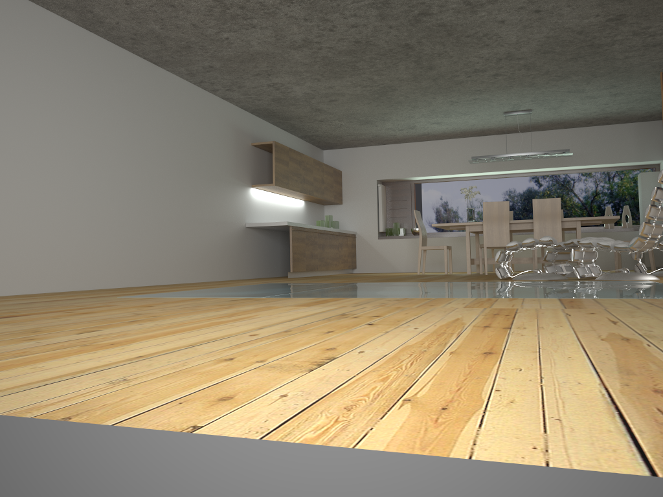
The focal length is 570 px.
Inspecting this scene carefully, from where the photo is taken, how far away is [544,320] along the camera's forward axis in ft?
6.36

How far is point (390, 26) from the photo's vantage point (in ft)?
18.0

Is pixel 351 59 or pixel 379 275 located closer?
pixel 351 59

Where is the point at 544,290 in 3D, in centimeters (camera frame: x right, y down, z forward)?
(141, 39, 381)

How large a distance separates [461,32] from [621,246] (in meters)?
2.53

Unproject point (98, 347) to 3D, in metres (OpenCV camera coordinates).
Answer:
(-0.60, 0.30, 1.49)

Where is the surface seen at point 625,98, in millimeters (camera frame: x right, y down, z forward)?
(4143, -1877, 8081)

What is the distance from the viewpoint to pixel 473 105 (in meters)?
8.34

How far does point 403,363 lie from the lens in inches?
46.3

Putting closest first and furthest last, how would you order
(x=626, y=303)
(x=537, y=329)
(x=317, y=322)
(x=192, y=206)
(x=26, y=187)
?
(x=537, y=329), (x=317, y=322), (x=626, y=303), (x=26, y=187), (x=192, y=206)

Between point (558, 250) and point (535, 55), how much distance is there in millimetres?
2183

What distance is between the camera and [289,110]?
8.40m

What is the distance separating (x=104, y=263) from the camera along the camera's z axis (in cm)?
552

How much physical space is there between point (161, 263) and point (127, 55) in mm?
2237

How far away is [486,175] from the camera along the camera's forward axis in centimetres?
1067

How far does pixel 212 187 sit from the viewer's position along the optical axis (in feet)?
24.4

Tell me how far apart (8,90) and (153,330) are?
366cm

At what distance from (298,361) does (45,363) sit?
56 centimetres

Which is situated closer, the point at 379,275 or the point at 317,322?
the point at 317,322

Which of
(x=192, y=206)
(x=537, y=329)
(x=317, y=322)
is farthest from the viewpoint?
(x=192, y=206)

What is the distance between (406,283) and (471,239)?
5.36 m

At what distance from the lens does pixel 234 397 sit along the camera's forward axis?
0.90 metres

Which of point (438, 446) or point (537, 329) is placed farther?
point (537, 329)
